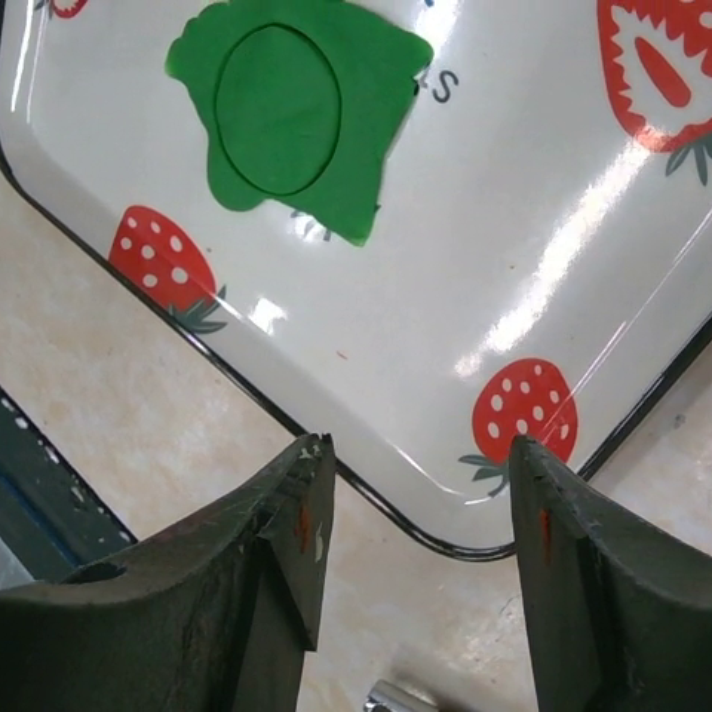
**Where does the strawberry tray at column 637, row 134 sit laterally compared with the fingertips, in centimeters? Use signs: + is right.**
7.0

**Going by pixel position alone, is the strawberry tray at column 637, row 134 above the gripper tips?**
yes

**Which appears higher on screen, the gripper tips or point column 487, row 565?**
the gripper tips

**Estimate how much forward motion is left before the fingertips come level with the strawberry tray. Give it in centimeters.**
11.1

